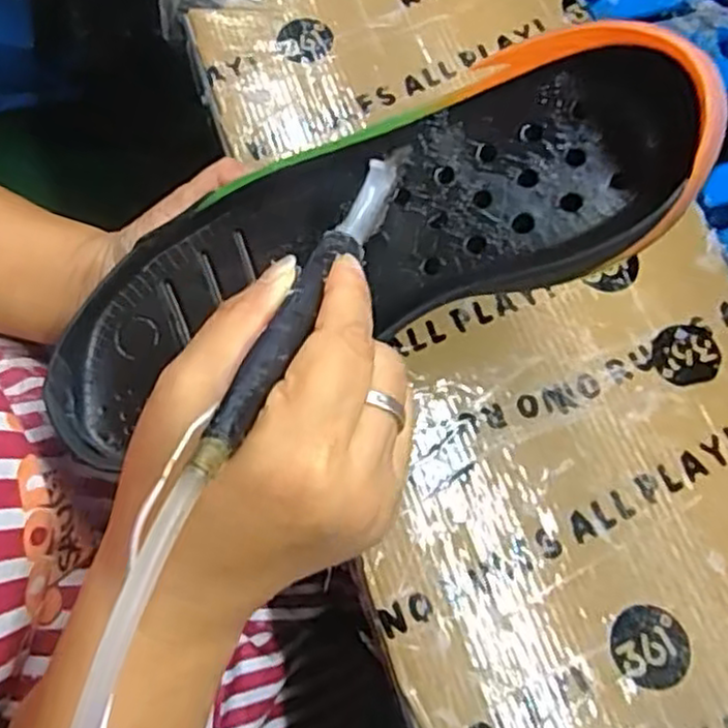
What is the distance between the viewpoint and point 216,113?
418 mm

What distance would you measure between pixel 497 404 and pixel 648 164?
0.15 meters

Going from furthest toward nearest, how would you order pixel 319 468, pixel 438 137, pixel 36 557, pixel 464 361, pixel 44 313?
1. pixel 464 361
2. pixel 44 313
3. pixel 438 137
4. pixel 36 557
5. pixel 319 468

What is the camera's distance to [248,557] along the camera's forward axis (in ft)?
0.68

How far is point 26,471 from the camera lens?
258 mm

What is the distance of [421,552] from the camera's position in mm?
370

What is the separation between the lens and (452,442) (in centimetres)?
38.3

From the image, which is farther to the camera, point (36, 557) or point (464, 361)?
point (464, 361)

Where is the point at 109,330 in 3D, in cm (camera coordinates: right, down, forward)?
(-11.2, -1.5, 31.0)

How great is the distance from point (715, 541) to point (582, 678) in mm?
90

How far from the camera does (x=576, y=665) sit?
36.9cm

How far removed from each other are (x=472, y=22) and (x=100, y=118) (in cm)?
90.4

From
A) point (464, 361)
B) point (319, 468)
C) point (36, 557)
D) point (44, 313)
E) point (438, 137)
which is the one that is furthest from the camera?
point (464, 361)

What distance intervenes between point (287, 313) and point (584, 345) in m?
0.23

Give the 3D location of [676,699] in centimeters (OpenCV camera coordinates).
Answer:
(13.0, 14.1, 37.0)

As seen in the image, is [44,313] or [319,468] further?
[44,313]

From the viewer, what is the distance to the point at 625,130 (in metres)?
0.28

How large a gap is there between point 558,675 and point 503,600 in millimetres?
37

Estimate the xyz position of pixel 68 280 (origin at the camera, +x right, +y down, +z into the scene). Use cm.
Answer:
(-13.9, -3.9, 32.8)

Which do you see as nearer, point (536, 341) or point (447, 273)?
point (447, 273)

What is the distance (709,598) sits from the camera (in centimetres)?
38.2

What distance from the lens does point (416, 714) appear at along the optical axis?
0.35 metres

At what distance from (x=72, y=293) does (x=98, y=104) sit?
3.156ft
